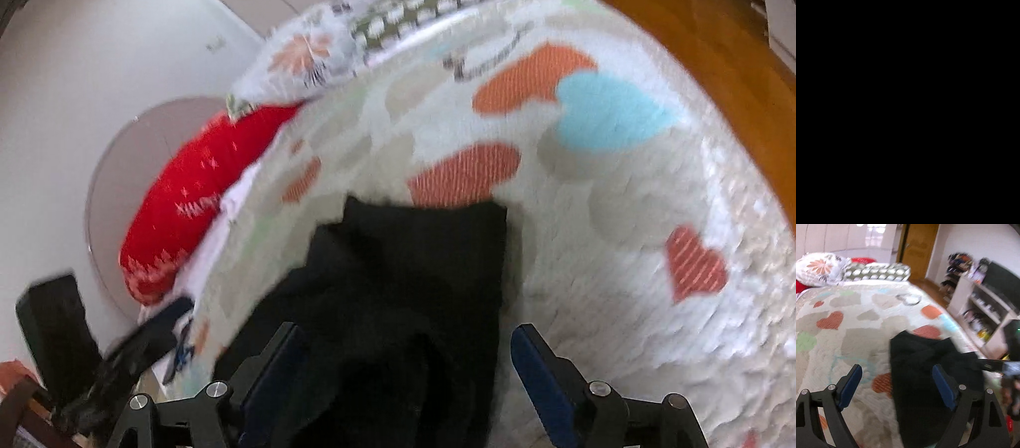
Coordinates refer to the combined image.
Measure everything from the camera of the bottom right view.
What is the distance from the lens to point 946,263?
6.557 ft

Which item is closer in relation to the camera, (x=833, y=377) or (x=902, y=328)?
(x=833, y=377)

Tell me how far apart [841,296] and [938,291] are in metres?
2.322

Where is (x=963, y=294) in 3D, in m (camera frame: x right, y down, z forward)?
(0.826, -0.595, 1.325)

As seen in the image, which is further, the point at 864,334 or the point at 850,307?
the point at 850,307

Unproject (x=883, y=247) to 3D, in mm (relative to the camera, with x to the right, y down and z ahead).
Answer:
(-401, -1618, 1385)

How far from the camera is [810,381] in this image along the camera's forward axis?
0.414 feet

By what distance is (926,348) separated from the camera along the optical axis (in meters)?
0.229

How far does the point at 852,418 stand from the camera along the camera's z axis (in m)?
0.114

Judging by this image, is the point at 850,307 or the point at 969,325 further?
the point at 969,325

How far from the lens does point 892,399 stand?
0.525ft

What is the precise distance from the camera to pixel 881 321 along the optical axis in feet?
0.960

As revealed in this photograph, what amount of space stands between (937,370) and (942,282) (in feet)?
7.561

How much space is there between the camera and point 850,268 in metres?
0.433

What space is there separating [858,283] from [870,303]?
0.821 ft

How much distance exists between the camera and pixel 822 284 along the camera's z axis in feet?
1.247

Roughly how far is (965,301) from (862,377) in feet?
5.187
